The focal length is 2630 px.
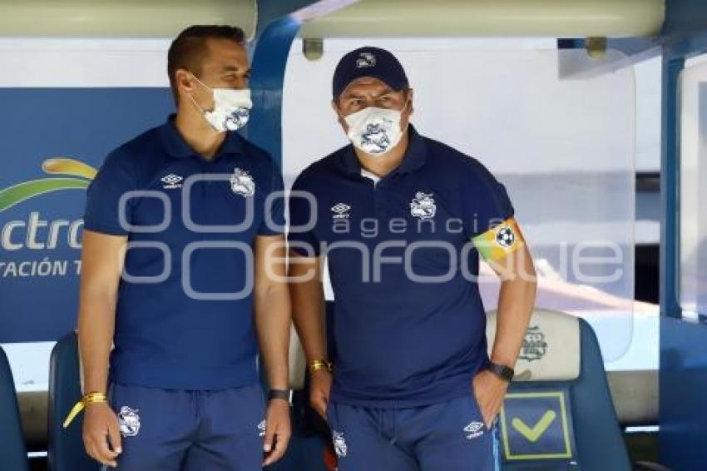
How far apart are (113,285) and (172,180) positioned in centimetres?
28

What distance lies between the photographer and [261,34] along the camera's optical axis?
8289 millimetres

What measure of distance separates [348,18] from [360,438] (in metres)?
2.63

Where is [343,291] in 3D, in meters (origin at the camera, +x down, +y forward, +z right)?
(0.14, 6.50, -0.02)

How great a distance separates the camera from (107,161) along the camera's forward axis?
6199mm

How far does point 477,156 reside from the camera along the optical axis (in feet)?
32.1

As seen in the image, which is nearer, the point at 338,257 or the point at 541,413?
the point at 338,257

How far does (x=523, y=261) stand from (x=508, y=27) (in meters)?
2.42

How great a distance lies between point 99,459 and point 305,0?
5.75 feet

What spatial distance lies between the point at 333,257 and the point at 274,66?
216 centimetres

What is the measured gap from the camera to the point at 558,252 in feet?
32.9

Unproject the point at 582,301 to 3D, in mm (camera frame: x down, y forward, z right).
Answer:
(254, 10117, 880)

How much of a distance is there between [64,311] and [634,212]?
7.55 ft

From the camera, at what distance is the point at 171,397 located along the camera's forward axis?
6.12 meters

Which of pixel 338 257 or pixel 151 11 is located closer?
pixel 338 257

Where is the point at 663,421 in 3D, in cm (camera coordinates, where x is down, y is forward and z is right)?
(68, 960, 113)

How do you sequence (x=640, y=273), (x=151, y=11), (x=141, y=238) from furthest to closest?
(x=640, y=273)
(x=151, y=11)
(x=141, y=238)

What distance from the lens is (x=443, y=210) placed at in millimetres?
6422

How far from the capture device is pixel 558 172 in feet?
32.4

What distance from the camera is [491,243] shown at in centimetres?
654

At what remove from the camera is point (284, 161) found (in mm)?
9242

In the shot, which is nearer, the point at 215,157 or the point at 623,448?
the point at 215,157

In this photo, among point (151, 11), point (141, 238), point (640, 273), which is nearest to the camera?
point (141, 238)
